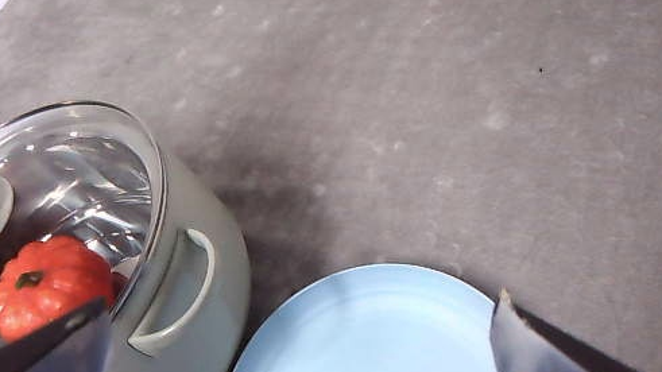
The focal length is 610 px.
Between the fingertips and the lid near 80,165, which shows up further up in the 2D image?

the lid near 80,165

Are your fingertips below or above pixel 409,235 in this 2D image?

below

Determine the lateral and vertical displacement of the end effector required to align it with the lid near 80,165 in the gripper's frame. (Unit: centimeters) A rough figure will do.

17 to the left; 8 down

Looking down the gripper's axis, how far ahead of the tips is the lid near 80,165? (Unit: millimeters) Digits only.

333

